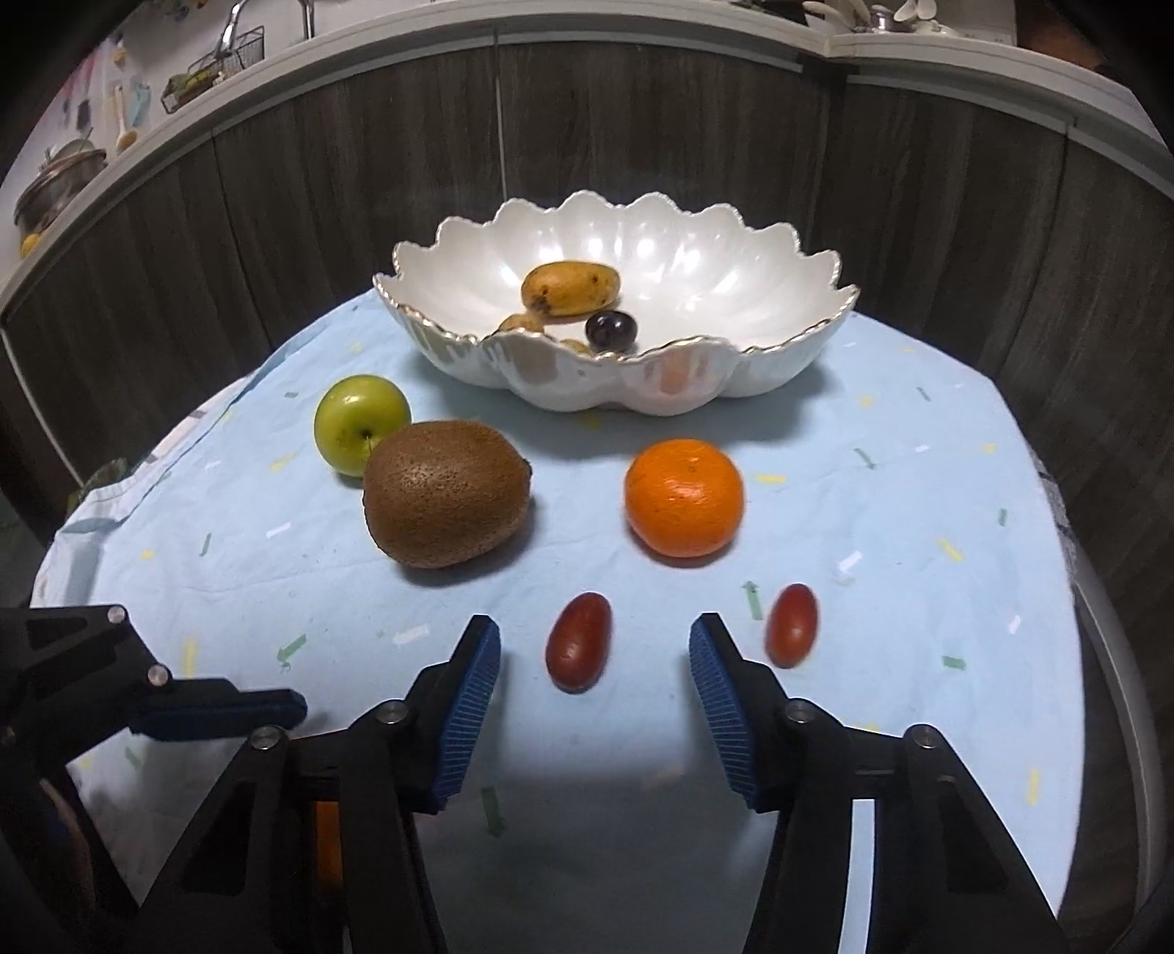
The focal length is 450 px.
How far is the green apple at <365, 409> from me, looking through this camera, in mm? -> About 175 millimeters from the camera.
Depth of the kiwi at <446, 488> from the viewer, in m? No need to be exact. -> Roughly 0.14 meters.
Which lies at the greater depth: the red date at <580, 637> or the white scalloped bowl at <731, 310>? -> The white scalloped bowl, by depth.
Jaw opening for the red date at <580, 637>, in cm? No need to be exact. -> Best guess: 2 centimeters.
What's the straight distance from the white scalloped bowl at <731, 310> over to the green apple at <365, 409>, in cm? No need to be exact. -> approx 25 centimeters
